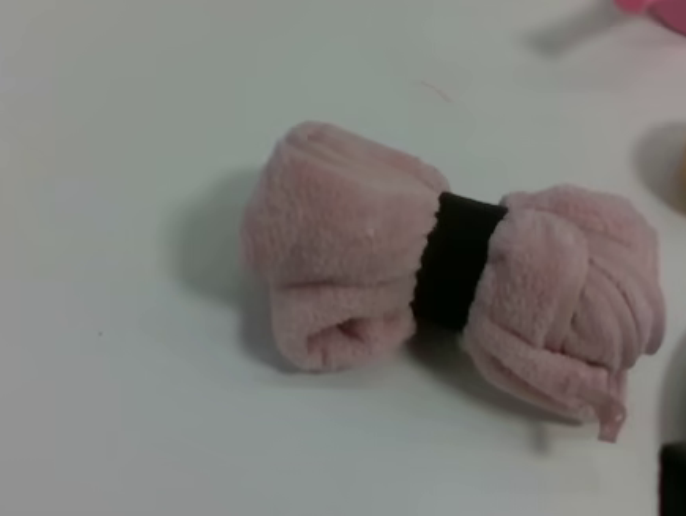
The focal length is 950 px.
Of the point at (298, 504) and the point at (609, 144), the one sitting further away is the point at (609, 144).
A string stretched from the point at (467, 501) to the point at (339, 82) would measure 0.280 meters.
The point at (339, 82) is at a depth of 0.583 meters.
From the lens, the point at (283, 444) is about 0.421 meters away.
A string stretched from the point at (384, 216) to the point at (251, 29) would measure 0.256 meters.
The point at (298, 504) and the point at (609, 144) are 0.286 meters apart.
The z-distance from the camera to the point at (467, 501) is 0.406 meters.
